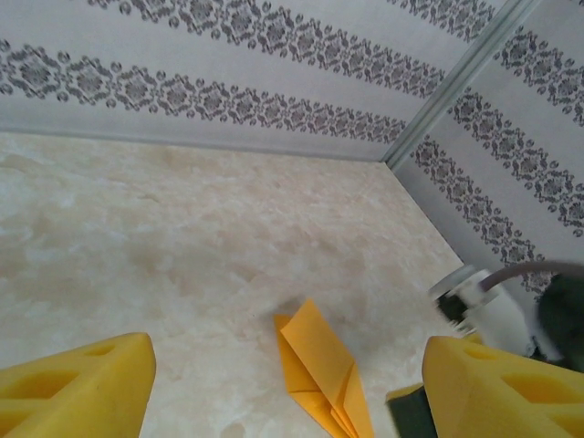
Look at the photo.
Is point (18, 401) at a shallower depth than point (406, 157)?
[A] No
[B] Yes
[B] Yes

Is the paper plane near (319, 366) at a shallower depth than point (250, 88)?
[A] No
[B] Yes
[B] Yes

Is point (71, 113) at a shallower depth than point (407, 237)?
[A] No
[B] Yes
[B] Yes

Is point (374, 85) at a shallower depth than point (491, 365)?
[A] No
[B] Yes
[A] No

Between point (71, 113) and the paper plane near (319, 366), what's the distance?
[A] 46.9 centimetres
[B] 31.3 centimetres
[A] 46.9 centimetres

How far apart are point (250, 88) and point (374, 85) in real space, point to point?
[A] 27.0 centimetres
[B] 46.5 centimetres
[A] 27.0 centimetres

